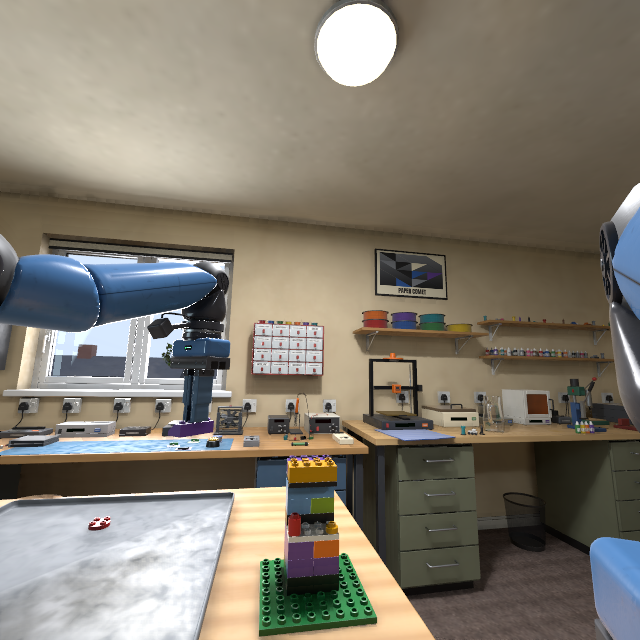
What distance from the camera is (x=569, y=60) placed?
1224 millimetres

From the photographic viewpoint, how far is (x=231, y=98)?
1.420 metres

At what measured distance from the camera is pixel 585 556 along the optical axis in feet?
6.906

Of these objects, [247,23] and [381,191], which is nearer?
[247,23]

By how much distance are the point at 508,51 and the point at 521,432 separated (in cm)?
192.7

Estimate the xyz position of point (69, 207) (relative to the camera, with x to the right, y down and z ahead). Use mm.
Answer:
(-1738, -781, 2265)

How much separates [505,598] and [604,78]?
243.9 centimetres

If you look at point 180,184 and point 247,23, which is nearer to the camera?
point 247,23

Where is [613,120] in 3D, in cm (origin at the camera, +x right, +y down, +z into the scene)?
(135.2, -91.9, 150.3)

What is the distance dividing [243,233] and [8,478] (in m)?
2.025

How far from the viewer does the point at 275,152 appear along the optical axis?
176.2cm

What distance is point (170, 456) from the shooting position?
151.7 centimetres

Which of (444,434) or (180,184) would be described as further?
(180,184)

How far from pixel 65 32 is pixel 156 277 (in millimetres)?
1377

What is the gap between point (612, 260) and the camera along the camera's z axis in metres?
0.112

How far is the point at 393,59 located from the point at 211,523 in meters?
1.566

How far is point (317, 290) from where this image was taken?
2.514 meters

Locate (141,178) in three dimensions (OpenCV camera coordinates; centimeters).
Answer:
(-110.5, -87.6, 202.1)

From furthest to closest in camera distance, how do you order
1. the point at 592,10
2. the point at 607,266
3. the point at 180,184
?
the point at 180,184 > the point at 592,10 > the point at 607,266

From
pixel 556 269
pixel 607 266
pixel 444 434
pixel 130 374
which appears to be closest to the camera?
pixel 607 266

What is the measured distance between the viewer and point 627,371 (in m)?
0.109

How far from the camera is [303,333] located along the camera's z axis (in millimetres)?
2271

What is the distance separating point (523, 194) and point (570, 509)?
2157mm
